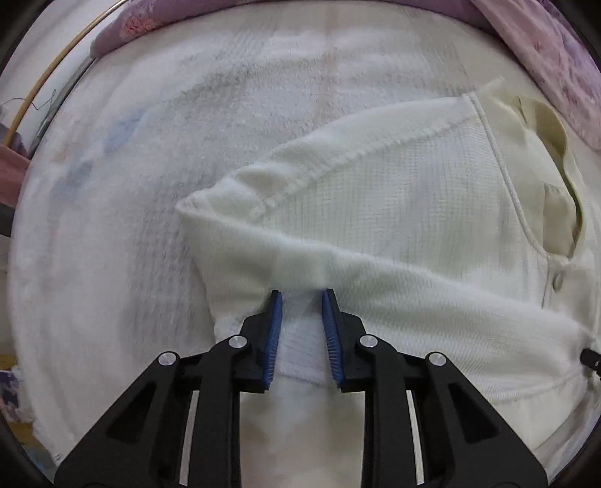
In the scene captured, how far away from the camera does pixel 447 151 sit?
0.12 m

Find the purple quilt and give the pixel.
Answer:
(545, 45)

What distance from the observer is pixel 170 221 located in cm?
13.1

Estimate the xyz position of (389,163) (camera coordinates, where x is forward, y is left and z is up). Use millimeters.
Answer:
(122, -51, 47)

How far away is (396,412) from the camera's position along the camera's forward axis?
0.154ft

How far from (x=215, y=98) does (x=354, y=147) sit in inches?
4.72

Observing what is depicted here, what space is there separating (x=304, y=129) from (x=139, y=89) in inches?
8.51

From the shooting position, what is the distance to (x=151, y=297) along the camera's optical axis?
0.398ft

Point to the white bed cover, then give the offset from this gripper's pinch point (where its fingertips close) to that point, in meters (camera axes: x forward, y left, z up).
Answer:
[158, 195], offset (0.006, 0.098, 0.069)

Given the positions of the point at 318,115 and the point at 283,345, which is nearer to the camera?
the point at 283,345

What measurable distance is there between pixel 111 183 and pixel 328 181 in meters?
0.18

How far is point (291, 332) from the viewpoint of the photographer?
4.34 inches

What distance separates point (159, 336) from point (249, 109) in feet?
0.53

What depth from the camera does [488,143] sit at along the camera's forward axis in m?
0.12

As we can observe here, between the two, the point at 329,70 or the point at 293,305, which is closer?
the point at 293,305

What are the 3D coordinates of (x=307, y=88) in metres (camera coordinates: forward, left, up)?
(0.141, -0.005, 0.114)

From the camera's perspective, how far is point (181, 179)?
136 millimetres

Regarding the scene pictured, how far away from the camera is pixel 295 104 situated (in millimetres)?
139
